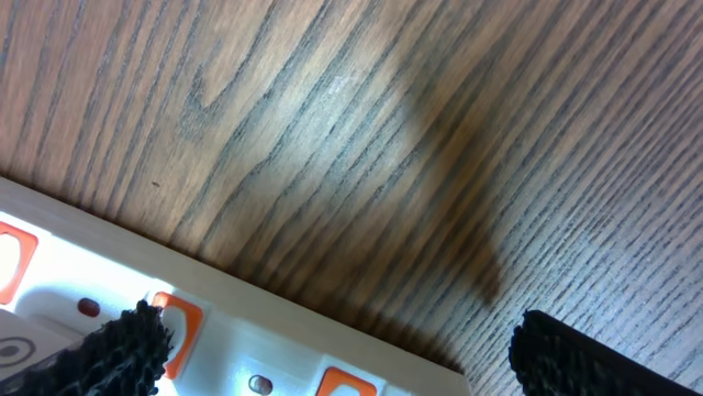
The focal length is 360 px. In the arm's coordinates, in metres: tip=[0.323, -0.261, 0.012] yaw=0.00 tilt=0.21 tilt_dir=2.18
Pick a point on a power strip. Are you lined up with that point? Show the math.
Power strip: at (259, 347)
Where the gripper would land: (356, 287)
Offset right in the image ~ -0.025 m
Offset up in the image ~ -0.010 m
Image right, in the arm's axes = (cos(yaw), sin(yaw)) = (cos(0.00), sin(0.00)) = (1.000, 0.000)
Image up, in the arm's axes = (-sin(yaw), cos(yaw)) = (0.000, 1.000)
Move = offset right * image right + offset up * image up = -0.025 * (1.000, 0.000) + (-0.010) * (0.000, 1.000) = (-0.025, -0.010) m
Target = tip + move = (0.323, -0.261) + (-0.025, -0.010) = (0.298, -0.271) m
Length of the move = sqrt((-0.025)**2 + (-0.010)**2) = 0.027 m
Lined up (within 0.02 m)? 0.027 >= 0.02, so no
